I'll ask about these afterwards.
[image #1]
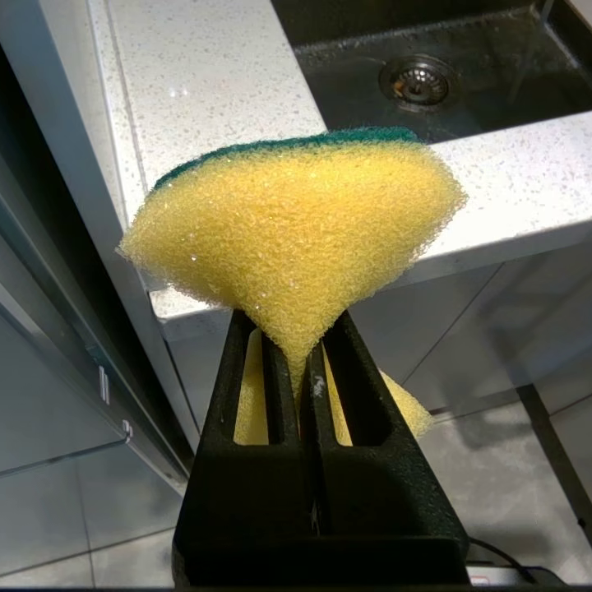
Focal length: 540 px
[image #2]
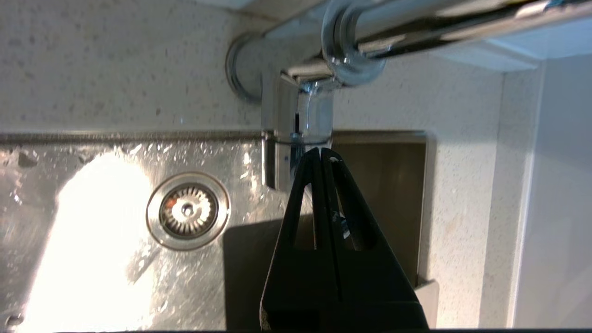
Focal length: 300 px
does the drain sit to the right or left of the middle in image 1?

Right.

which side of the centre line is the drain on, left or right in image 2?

Left.

